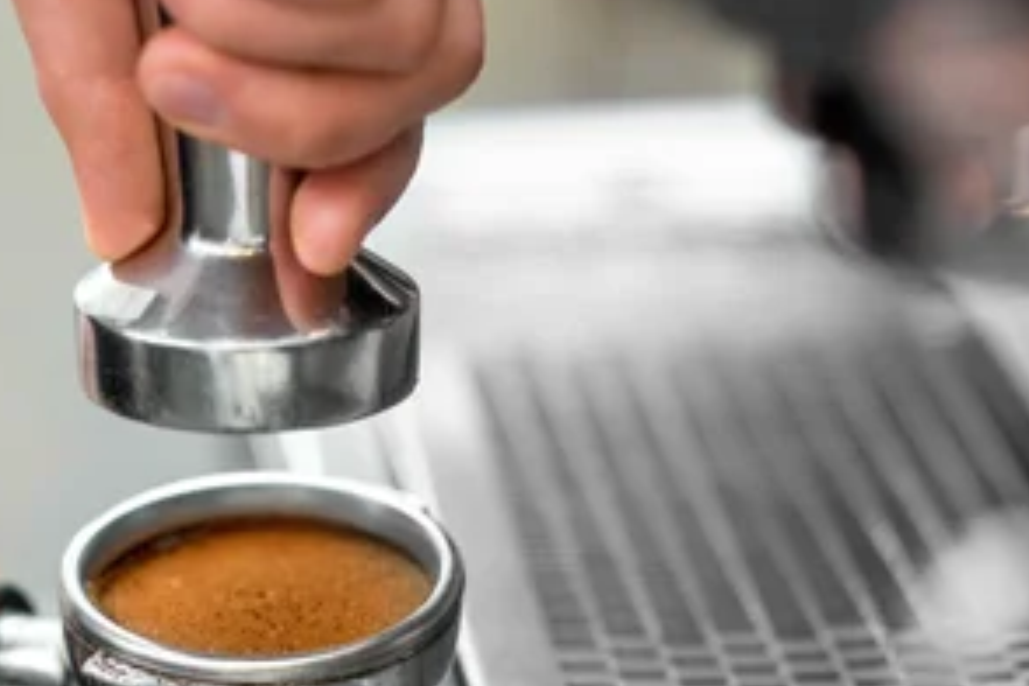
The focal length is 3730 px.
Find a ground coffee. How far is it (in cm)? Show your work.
Pixel: (260, 589)
Edges: (96, 593), (428, 582)
Apparent size = sqrt((428 - 96)^2 + (593 - 582)^2) = 332 px
Real size: about 5.9 cm
Depth = focal length * real size / apparent size = 3730 * 5.9 / 332 = 66.3 cm
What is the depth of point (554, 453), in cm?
78.9
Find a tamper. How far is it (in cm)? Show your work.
Pixel: (243, 313)
Edges: (89, 274), (418, 358)
Apparent size = sqrt((418 - 89)^2 + (358 - 274)^2) = 340 px
Real size: about 5.6 cm
Depth = focal length * real size / apparent size = 3730 * 5.6 / 340 = 61.4 cm
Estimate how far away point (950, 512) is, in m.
0.76
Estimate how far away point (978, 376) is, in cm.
81.7
